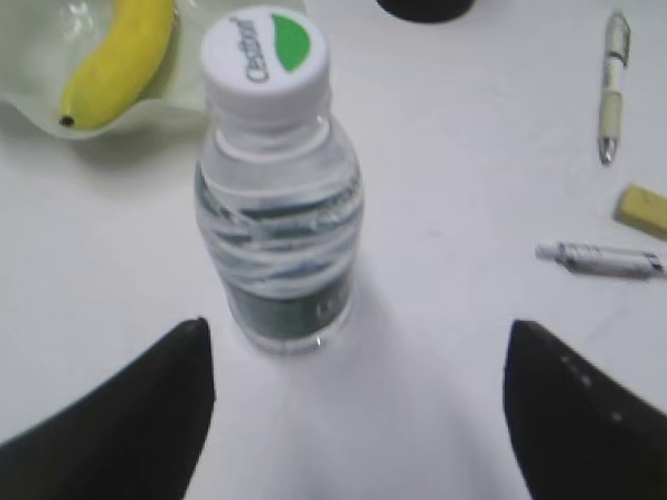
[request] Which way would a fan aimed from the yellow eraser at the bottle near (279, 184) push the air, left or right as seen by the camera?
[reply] left
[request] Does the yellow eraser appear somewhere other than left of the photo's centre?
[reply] yes
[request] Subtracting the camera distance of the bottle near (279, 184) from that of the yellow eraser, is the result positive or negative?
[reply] positive
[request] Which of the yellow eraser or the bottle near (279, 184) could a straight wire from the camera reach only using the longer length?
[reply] the yellow eraser
